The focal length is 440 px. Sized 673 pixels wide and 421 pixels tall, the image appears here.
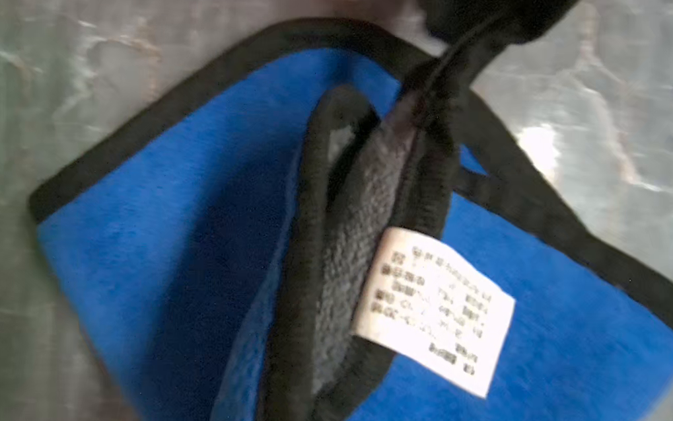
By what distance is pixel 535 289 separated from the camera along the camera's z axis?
0.473 feet

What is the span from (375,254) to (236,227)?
0.164ft

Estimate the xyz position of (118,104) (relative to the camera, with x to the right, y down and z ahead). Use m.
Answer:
(-0.078, -0.036, 0.148)

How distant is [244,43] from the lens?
15.5 centimetres

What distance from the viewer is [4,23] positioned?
0.147 metres

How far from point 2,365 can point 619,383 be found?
7.51 inches

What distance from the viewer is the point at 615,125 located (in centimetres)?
17.1

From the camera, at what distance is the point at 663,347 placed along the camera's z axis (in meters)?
0.146

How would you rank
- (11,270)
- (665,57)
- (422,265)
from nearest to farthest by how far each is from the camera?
(422,265) < (11,270) < (665,57)

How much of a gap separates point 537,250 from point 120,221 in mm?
129

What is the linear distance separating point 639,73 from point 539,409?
0.110m

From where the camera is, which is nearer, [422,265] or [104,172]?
[422,265]

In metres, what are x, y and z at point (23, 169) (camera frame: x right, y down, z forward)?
(-0.112, -0.014, 0.140)

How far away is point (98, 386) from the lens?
0.133 m

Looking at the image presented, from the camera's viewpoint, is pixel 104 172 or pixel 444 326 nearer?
pixel 444 326

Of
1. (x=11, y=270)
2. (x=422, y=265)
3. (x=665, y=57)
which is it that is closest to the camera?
(x=422, y=265)

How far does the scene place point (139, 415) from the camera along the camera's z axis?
12.7 centimetres

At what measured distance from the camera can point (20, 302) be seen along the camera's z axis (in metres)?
0.133

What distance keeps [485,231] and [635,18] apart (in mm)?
91

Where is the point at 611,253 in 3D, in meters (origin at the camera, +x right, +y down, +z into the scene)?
(0.079, 0.013, 0.152)

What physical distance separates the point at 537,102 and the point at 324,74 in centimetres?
7.2

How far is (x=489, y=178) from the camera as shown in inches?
5.97

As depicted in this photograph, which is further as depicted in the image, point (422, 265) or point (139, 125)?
point (139, 125)
